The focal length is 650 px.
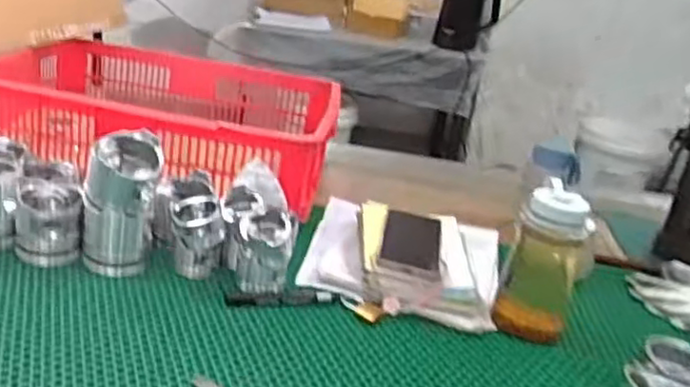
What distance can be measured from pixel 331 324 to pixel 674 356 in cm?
35.7

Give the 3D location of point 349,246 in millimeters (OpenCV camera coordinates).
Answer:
(-1, 74, 973)

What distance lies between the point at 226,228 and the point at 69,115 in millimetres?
343

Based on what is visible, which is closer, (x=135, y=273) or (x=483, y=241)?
(x=135, y=273)

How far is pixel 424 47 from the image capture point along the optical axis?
2546mm

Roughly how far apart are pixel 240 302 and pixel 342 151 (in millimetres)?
639

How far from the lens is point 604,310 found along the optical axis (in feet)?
3.357

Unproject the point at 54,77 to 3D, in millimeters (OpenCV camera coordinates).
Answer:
(-613, -242, 1272)

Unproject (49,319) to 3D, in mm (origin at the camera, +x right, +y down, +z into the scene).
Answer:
(-326, 141, 685)

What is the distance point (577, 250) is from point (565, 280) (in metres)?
0.038

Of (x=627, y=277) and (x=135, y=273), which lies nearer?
(x=135, y=273)

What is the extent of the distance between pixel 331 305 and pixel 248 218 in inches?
5.75

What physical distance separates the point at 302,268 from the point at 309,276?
0.086ft

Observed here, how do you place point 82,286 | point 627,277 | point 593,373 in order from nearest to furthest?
point 82,286 → point 593,373 → point 627,277

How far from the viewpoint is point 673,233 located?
46.31 inches

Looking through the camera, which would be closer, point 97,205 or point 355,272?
point 97,205

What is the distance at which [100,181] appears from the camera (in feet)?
2.504

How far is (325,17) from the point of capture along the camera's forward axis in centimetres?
276.0

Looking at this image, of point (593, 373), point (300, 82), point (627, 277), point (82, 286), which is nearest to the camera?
point (82, 286)

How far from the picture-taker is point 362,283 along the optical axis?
0.863 meters

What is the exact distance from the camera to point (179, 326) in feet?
2.397

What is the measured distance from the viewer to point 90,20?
1207 mm

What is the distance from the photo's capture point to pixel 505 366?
31.50 inches
